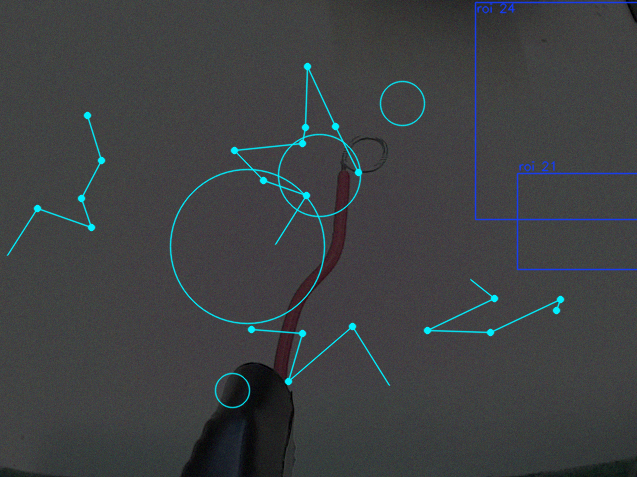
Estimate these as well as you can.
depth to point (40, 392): 8.9in.
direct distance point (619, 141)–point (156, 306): 7.9in.
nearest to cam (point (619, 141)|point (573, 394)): Point (573, 394).
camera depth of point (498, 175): 10.4in.
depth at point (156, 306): 9.5in.
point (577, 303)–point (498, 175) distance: 2.3in.
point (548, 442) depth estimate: 8.7in.
